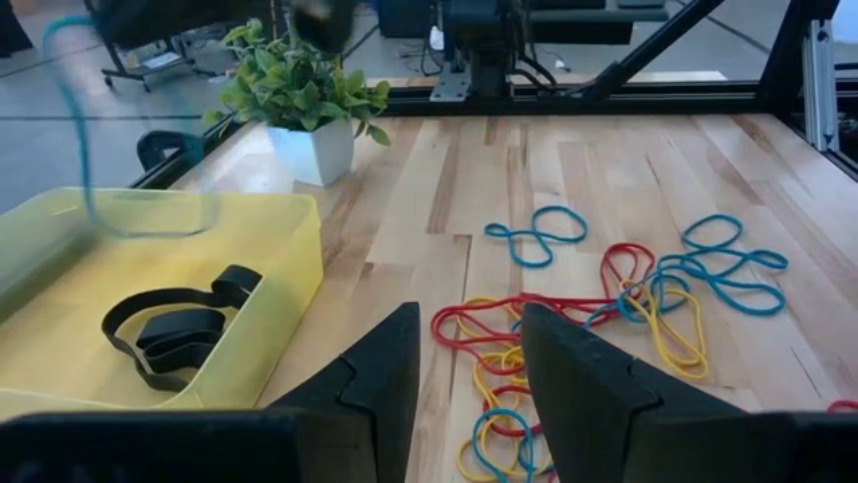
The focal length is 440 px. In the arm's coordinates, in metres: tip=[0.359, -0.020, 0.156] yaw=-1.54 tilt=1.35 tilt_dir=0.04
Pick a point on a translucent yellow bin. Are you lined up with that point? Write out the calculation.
Translucent yellow bin: at (73, 269)
Where the gripper would land if it went straight down: below the picture
Offset right in the picture ~ -0.334 m
Offset up in the picture ~ 0.226 m
Picture right, in the arm's axes = (cos(yaw), sin(yaw)) = (cos(-1.54), sin(-1.54)) = (0.031, -1.000)
Picture up, in the arm's axes = (-sin(yaw), cos(yaw)) = (1.000, 0.031)
Move = offset right * picture right + offset up * picture up = -0.334 * (0.031, -1.000) + 0.226 * (1.000, 0.031) = (0.216, 0.341) m
Target = tip + move = (0.359, -0.020) + (0.216, 0.341) = (0.575, 0.321) m
Length of the move = sqrt(0.216**2 + 0.341**2) = 0.404 m
Lined up (within 0.02 m)? 0.404 >= 0.02, so no
